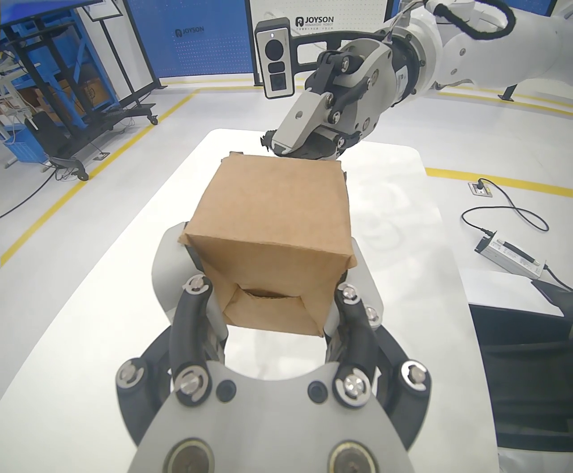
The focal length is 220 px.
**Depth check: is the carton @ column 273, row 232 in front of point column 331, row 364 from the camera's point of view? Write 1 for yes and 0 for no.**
0

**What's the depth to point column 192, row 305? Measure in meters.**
0.08 meters

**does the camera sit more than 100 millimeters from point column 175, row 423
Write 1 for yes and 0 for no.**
0

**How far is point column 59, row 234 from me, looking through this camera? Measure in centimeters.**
129 centimeters

